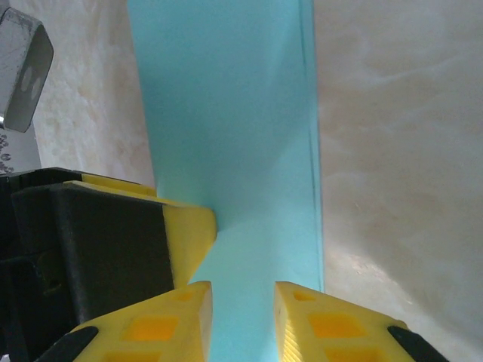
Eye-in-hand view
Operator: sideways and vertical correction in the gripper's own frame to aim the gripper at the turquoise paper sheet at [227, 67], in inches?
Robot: left: 0.3, then up: 2.4
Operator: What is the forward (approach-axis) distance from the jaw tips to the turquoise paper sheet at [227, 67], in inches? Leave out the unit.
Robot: 2.8
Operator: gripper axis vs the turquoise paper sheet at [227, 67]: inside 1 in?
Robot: no
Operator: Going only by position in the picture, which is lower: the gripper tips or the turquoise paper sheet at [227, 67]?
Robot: the gripper tips
